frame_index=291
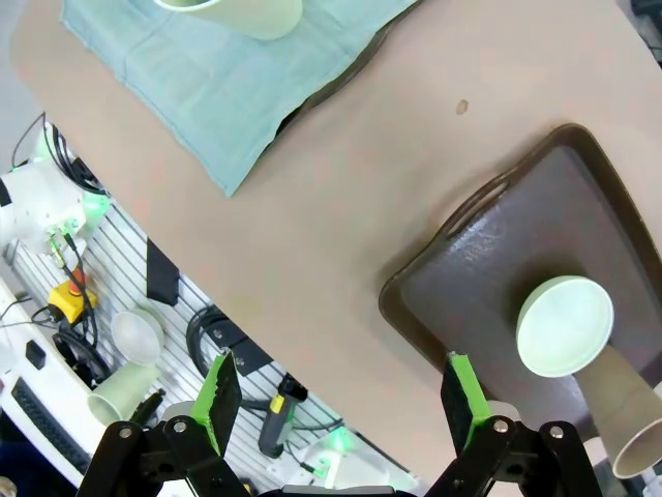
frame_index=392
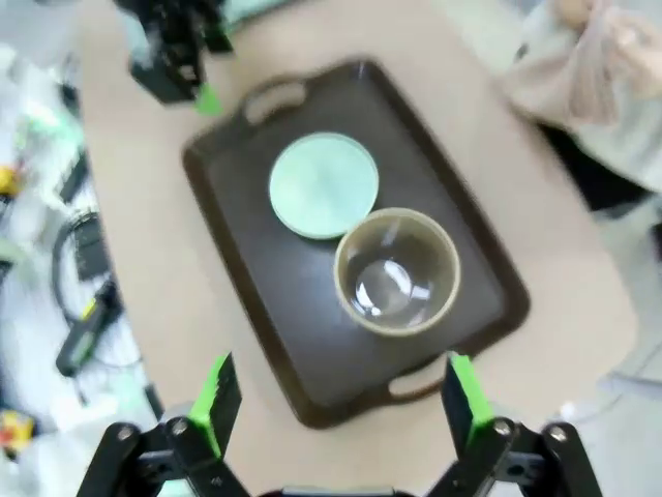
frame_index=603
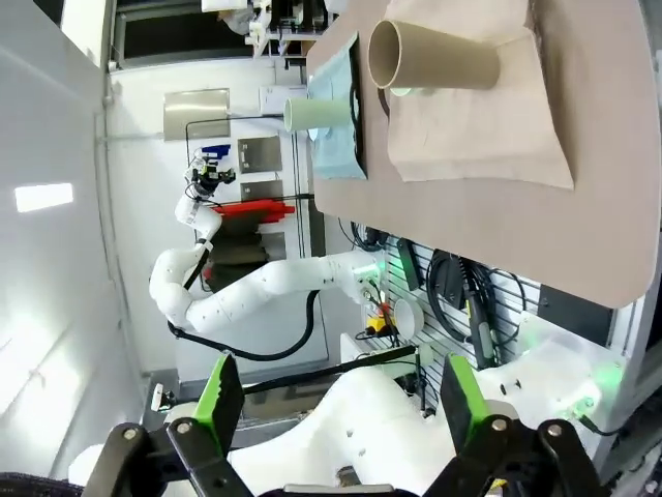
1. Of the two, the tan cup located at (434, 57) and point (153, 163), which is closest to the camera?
the tan cup located at (434, 57)
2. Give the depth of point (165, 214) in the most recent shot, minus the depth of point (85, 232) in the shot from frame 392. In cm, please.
369.6 cm
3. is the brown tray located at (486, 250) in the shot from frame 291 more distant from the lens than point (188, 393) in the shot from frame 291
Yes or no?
no
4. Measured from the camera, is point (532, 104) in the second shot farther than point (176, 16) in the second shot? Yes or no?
yes
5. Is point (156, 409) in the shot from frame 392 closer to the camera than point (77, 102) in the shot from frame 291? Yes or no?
no
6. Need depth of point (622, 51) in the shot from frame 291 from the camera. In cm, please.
27.1 cm
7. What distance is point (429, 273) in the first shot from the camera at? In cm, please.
38.7 cm
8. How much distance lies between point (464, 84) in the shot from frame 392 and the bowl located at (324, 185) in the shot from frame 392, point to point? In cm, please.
25.1 cm
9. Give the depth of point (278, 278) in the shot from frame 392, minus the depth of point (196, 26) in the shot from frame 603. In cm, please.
-331.5 cm
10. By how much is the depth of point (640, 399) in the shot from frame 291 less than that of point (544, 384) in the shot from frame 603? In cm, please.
19.1 cm
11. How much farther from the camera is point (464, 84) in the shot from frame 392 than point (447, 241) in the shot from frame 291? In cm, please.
8.0 cm
